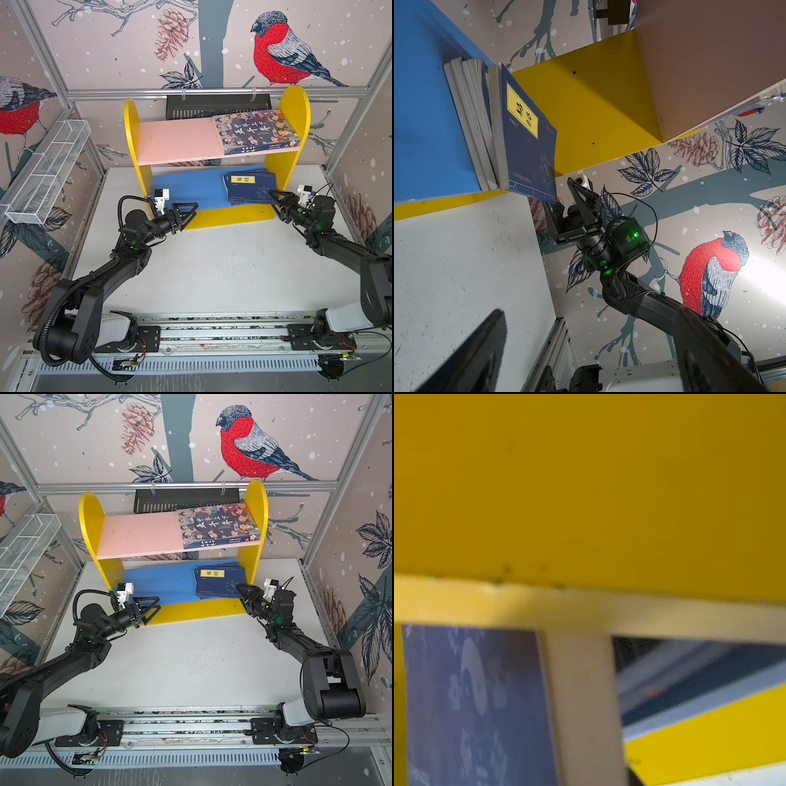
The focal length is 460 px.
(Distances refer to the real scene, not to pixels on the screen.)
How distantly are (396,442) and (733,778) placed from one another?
295 mm

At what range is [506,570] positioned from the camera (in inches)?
2.01

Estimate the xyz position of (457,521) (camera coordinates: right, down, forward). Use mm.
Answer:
(-15, -7, 51)

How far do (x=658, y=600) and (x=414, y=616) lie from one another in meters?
0.030

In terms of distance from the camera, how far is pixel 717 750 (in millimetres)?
300

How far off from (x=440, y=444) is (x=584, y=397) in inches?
1.05

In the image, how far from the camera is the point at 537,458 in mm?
60

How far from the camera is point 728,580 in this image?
0.219 feet

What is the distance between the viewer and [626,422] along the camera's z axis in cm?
7.2

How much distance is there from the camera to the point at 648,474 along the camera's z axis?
6.9 cm

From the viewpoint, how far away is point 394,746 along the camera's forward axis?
485 mm

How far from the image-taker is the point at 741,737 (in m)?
0.284

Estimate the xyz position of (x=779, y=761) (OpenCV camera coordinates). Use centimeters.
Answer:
(8.6, 7.5, 26.4)

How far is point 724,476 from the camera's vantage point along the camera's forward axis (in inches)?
3.01

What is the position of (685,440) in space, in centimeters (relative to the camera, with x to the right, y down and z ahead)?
(1.4, -2.2, 7.6)
